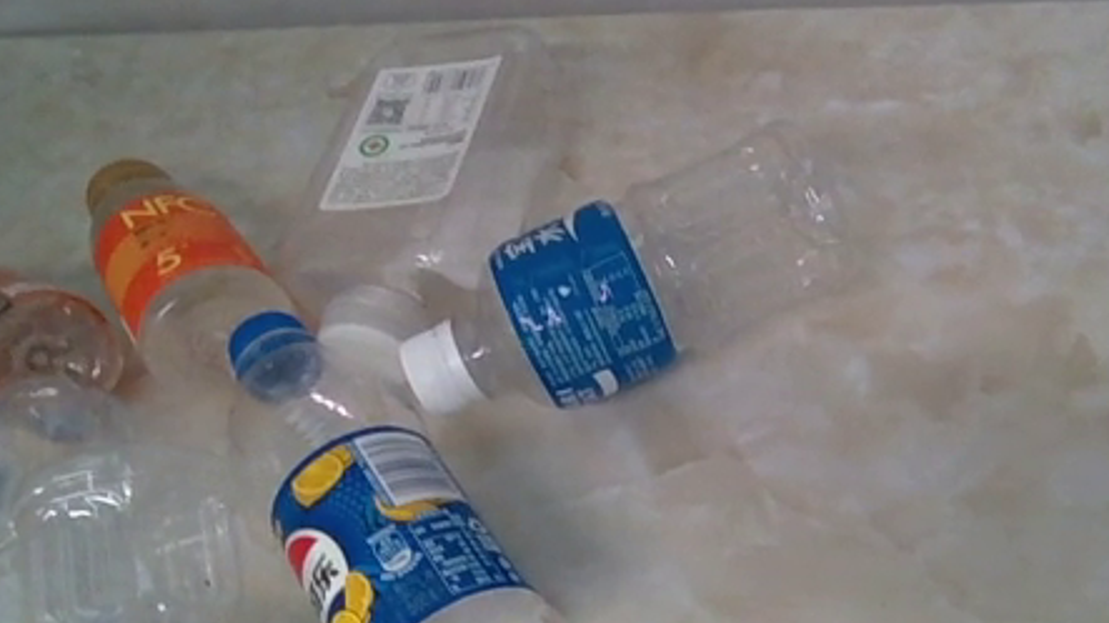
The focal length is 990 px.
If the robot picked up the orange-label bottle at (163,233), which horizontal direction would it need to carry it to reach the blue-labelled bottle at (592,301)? Right.
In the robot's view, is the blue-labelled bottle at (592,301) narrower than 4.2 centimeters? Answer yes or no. No.
